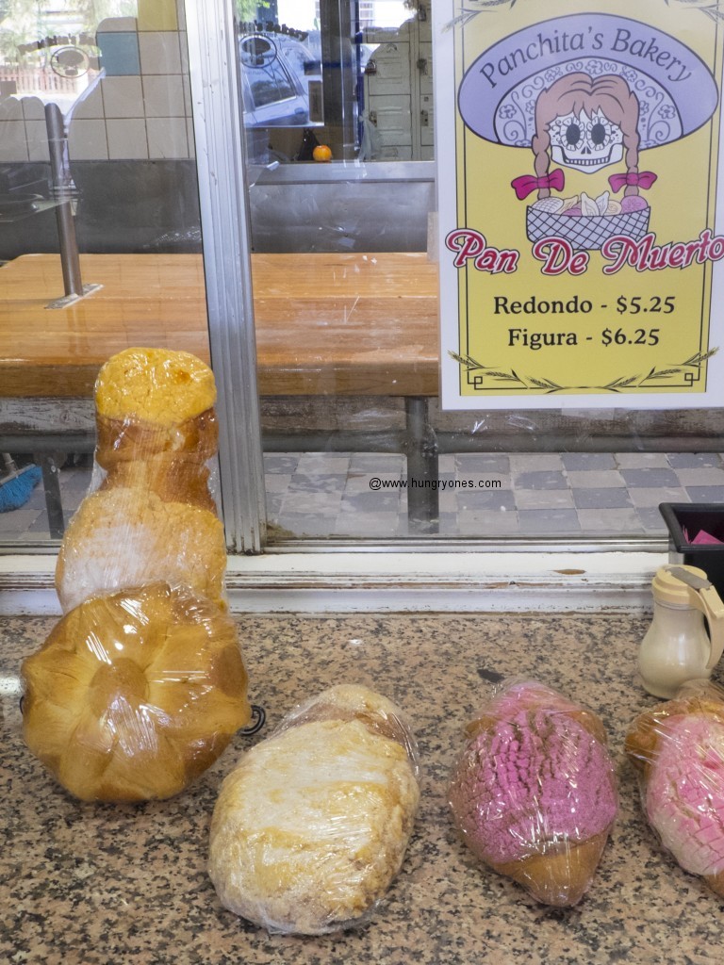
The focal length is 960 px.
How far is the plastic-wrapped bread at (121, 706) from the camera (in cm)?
78.5
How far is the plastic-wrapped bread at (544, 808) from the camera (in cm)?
72.3
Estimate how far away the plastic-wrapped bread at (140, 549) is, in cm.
90.3
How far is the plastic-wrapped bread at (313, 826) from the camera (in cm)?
69.3
